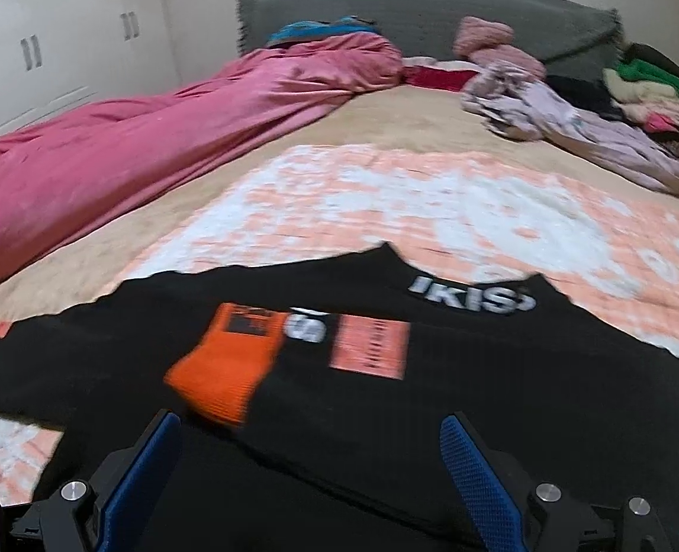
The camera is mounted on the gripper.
Out of the tan bed at (89, 253) and the black shirt at (433, 404), the one further from the camera is the tan bed.
From where the picture was taken, pixel (458, 238) is about 35cm away.
Judging by eye, pixel (215, 58) is 217cm from the camera.
Judging by eye, pixel (341, 49) is 126cm from the camera.
As the crow flies, the tan bed at (89, 253) to the black shirt at (433, 404) is 45cm.
